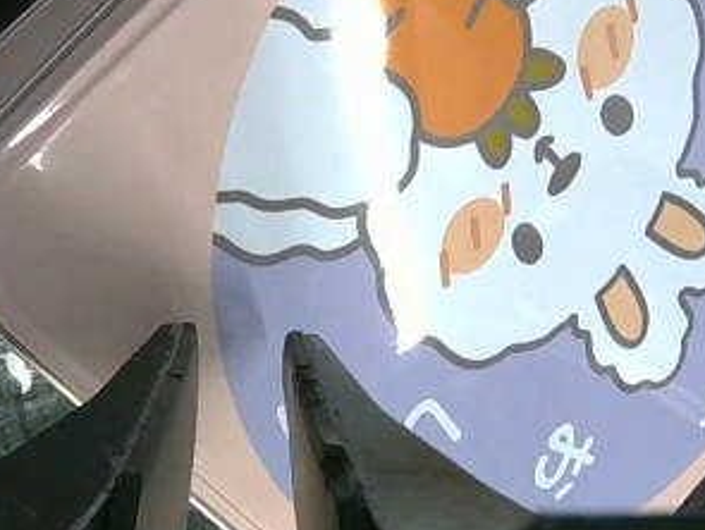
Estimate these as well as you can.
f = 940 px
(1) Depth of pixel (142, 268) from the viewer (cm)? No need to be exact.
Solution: 14 centimetres
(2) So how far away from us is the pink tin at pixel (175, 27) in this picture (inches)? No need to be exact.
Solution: 5 inches
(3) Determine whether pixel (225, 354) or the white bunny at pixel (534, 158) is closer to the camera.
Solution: pixel (225, 354)
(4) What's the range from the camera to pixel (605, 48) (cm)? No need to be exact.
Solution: 19 centimetres
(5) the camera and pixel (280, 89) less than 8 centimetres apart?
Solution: no
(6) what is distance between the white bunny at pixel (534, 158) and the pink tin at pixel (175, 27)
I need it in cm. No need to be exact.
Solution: 8 centimetres
